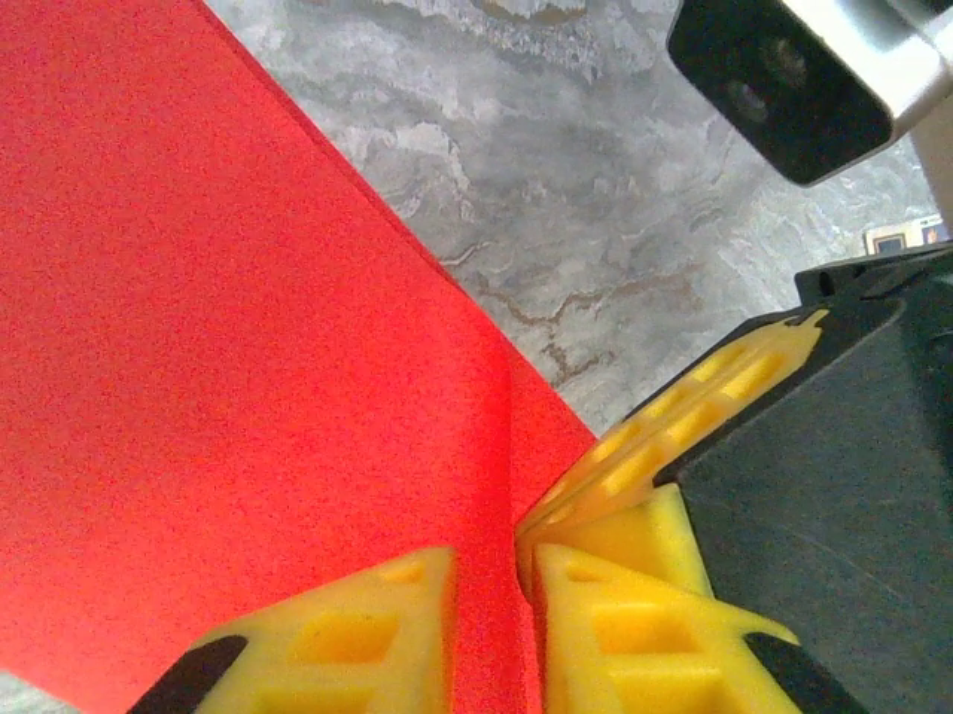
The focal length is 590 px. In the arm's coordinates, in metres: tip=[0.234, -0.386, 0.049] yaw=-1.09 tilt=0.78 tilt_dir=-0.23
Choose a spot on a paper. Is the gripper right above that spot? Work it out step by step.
Paper: pixel (225, 374)
Where the gripper would land: (410, 544)
Error right in the picture ≈ -0.036 m
Error up in the picture ≈ 0.033 m
Picture right, in the arm's axes = (cos(yaw), sin(yaw)) = (cos(-1.09), sin(-1.09)) = (0.462, -0.887)
Picture up, in the arm's axes = (-sin(yaw), cos(yaw)) = (0.887, 0.462)
Move = error right * picture right + error up * picture up = -0.036 * (0.462, -0.887) + 0.033 * (0.887, 0.462) = (0.013, 0.047) m
Goal = tip + move = (0.234, -0.386) + (0.013, 0.047) = (0.247, -0.339) m
Length of the move = sqrt(0.013^2 + 0.047^2) = 0.049 m
Lined up (within 0.02 m)? 0.049 >= 0.02, so no
